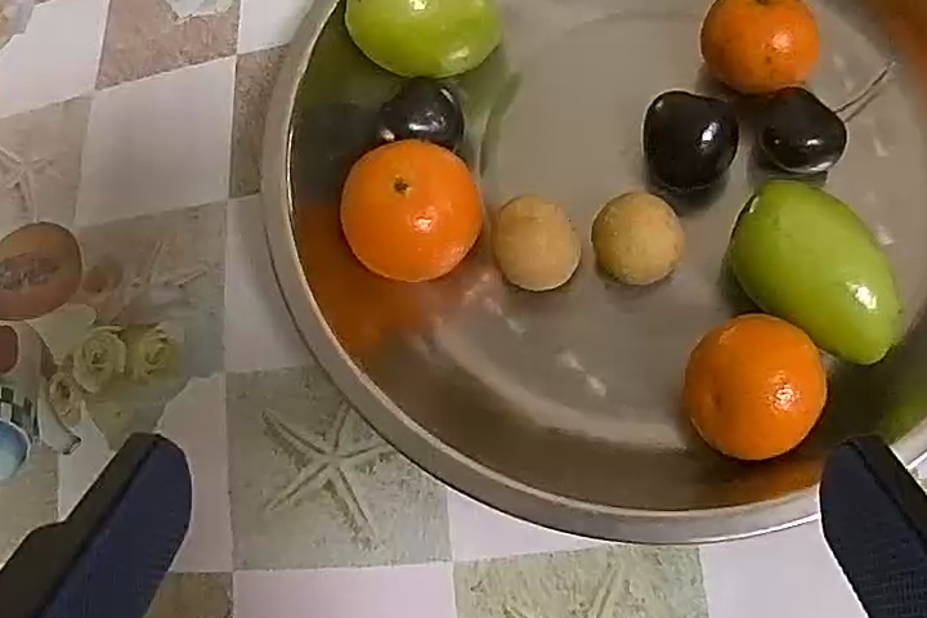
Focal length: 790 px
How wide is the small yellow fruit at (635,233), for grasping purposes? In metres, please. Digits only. 0.025
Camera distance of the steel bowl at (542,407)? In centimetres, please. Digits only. 21.5
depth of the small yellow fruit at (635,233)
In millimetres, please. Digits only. 211
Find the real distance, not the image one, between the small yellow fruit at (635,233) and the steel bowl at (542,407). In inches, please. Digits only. 2.1
